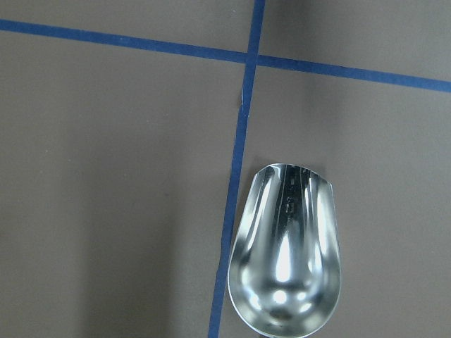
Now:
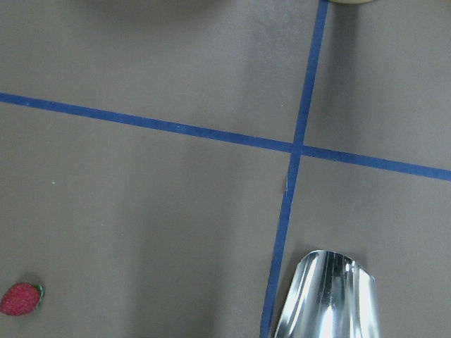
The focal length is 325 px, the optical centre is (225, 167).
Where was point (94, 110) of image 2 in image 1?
[24, 24]
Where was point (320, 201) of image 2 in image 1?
[278, 113]
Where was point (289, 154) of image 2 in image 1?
[243, 65]
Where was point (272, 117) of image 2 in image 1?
[223, 24]
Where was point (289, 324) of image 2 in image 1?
[247, 240]
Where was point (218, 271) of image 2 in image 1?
[174, 192]
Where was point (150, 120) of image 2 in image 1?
[89, 33]
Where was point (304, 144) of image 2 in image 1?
[258, 53]
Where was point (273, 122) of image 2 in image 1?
[224, 31]
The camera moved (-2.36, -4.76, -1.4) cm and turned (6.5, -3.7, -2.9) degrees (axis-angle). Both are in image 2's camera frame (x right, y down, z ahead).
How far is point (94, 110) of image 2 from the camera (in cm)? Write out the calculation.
Match in image 1: (24, 24)
Lens distortion: small
Without the rotation = (24, 24) rotated by (-6.5, 3.7, 2.9) degrees = (65, 62)
Disparity in y = 62 − 110 = -48 px
Pixels from centre = 62 − 167 = -105 px
Depth = (focal length × move down − pixels from centre × move ahead) ÷ disparity = (325 × (-4.76) − (-105) × (-1.4)) ÷ (-48) = (-1547 − 147) ÷ (-48) = -1694 ÷ (-48) = 35.3 cm
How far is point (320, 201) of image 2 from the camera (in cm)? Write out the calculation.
Match in image 1: (278, 113)
Lens distortion: small
Without the rotation = (278, 113) rotated by (-6.5, 3.7, 2.9) degrees = (301, 153)
Disparity in y = 153 − 201 = -48 px
Pixels from centre = 153 − 167 = -14 px
Depth = (focal length × move down − pixels from centre × move ahead) ÷ disparity = (325 × (-4.76) − (-14) × (-1.4)) ÷ (-48) = (-1547 − 19.6) ÷ (-48) = -1566.6 ÷ (-48) = 32.6 cm
